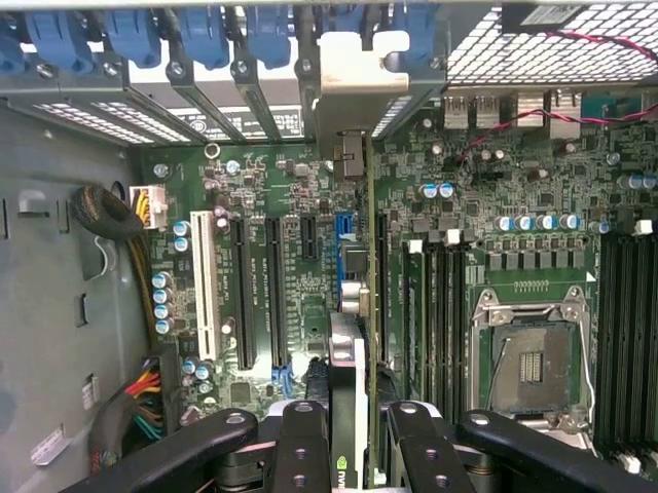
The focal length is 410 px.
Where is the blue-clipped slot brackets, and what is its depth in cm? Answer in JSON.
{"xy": [207, 42], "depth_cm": 11.4}
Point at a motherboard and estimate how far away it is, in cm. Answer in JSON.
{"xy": [514, 205], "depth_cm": 24.4}
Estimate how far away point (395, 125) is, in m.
0.197
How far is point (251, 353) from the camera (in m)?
0.244
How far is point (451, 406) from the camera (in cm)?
25.3
